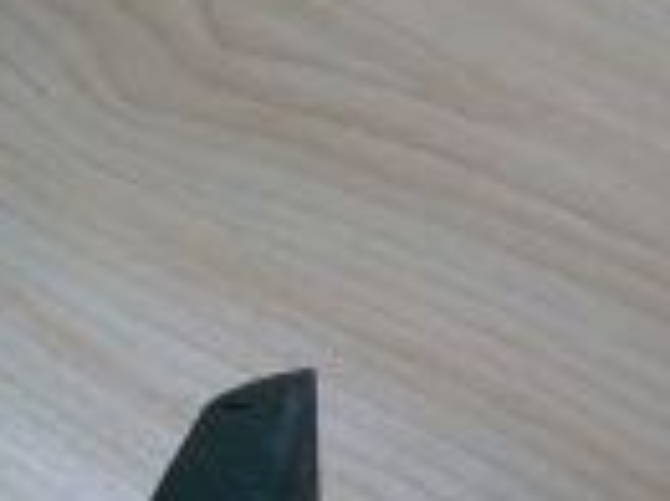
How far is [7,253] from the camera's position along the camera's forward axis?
8.16 inches

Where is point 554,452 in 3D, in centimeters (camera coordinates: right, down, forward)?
(3.4, 3.2, 16.9)

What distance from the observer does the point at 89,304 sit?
0.648 ft

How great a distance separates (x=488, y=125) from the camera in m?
0.223

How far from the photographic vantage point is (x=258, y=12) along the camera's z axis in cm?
25.3

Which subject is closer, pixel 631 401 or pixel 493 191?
pixel 631 401

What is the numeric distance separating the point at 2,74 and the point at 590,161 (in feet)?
0.401

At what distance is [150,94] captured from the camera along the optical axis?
23.6 centimetres

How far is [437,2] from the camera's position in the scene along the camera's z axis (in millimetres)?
253

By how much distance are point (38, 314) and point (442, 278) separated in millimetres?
70

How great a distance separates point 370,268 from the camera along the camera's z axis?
19.9 cm

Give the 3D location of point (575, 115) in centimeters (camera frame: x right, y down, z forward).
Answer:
(4.8, -2.7, 22.4)

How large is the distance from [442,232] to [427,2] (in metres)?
0.071

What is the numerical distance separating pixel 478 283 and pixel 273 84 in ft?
0.223

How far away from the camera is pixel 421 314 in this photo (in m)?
0.190

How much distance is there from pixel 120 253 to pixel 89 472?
47mm

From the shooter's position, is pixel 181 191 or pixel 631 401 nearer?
pixel 631 401

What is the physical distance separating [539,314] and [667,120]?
0.191 ft

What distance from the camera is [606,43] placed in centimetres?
23.9

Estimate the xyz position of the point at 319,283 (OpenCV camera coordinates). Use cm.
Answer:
(-0.2, 0.6, 19.7)
